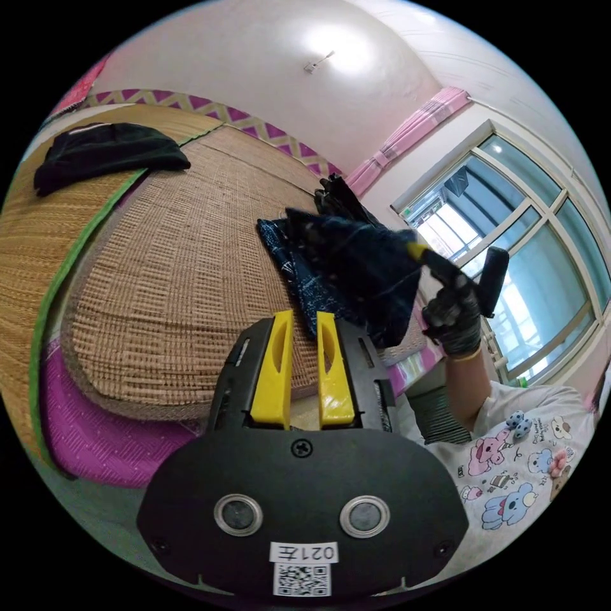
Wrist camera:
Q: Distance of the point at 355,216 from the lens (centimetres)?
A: 60.7
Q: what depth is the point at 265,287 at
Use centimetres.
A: 26.3
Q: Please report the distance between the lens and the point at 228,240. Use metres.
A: 0.265
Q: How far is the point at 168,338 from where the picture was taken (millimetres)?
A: 140
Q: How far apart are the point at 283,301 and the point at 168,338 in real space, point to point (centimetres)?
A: 16.7
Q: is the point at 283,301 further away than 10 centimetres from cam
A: Yes
